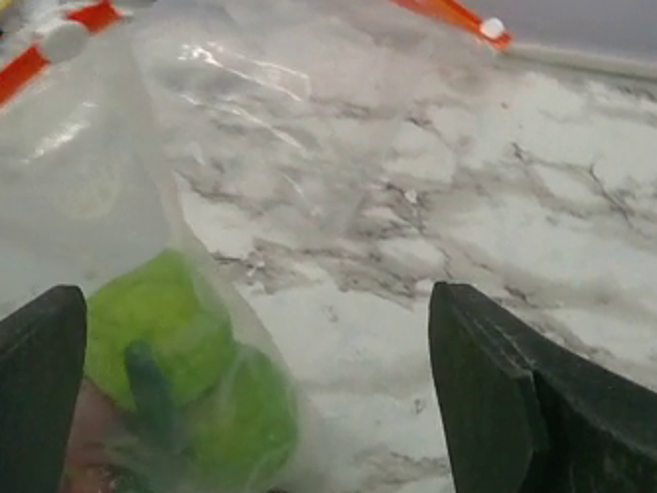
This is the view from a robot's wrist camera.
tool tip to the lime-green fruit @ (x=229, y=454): 0.205 metres.
